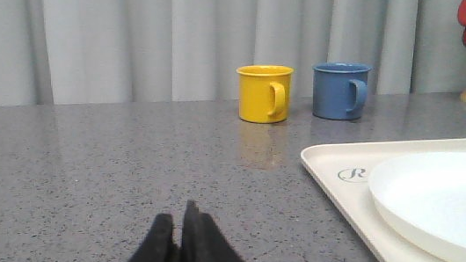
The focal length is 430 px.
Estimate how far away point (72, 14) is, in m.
0.673
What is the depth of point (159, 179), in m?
0.407
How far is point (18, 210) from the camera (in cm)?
35.8
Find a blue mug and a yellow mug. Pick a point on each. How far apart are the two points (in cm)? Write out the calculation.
Blue mug: at (339, 82), depth ≈ 56.1 cm
Yellow mug: at (264, 83), depth ≈ 55.2 cm
Offset across the image ≈ 9.9 cm
Depth offset = 56.1 - 55.2 = 0.9 cm
Straight-line distance = sqrt(offset across the image^2 + depth offset^2) = sqrt(9.9^2 + 0.9^2) = 9.9 cm
